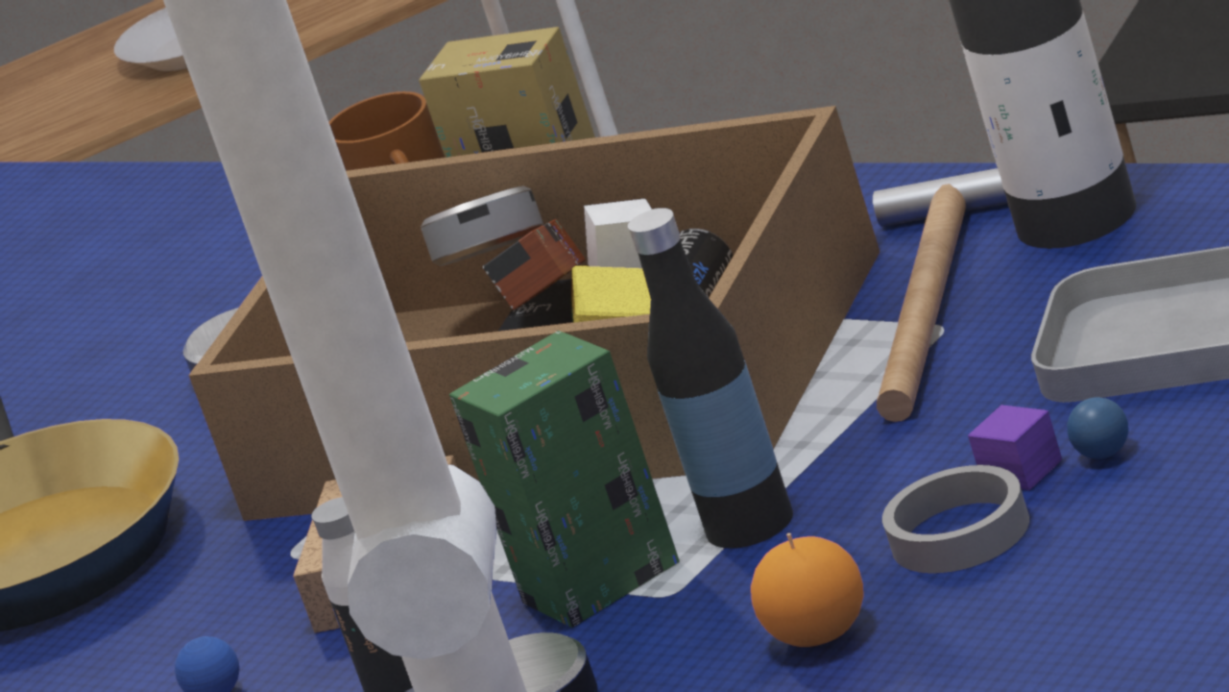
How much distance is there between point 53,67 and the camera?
15.693 ft

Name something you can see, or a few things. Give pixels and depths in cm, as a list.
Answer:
- ball [206, 666]: 325.8 cm
- box [534, 263]: 340.7 cm

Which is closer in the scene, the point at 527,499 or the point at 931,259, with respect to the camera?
the point at 527,499

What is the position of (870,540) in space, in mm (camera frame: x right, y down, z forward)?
(166, 126, 3212)

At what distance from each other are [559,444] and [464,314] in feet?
1.710

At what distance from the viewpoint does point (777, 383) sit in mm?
3382

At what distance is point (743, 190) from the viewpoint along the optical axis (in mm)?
3583

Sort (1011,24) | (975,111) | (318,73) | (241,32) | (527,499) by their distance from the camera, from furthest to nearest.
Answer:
(318,73), (975,111), (1011,24), (527,499), (241,32)

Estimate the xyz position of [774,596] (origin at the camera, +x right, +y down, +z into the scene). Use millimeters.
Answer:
(99, 155, 3082)

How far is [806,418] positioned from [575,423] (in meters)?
0.253

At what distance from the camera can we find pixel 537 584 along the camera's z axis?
3.239m

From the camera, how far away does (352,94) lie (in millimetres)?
6655

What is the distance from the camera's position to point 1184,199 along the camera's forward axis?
3.517 meters

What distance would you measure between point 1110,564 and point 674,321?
0.326 meters

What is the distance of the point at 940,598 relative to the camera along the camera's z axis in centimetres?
311.9

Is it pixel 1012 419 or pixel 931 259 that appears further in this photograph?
pixel 931 259

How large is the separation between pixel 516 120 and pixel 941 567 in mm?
672

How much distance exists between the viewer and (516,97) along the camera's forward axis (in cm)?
366.2
